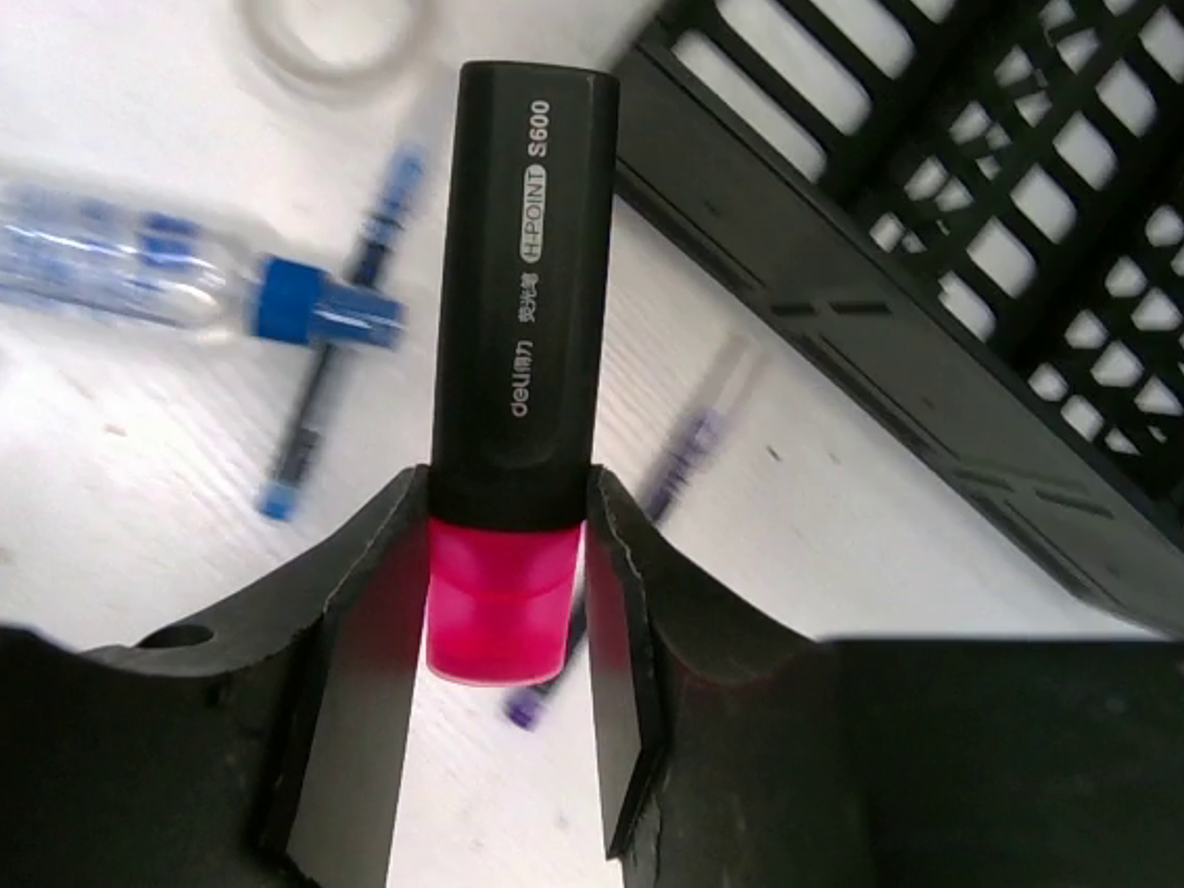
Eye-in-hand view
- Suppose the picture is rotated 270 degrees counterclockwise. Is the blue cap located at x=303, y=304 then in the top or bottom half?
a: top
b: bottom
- a
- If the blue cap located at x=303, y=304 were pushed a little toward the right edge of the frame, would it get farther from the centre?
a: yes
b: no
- b
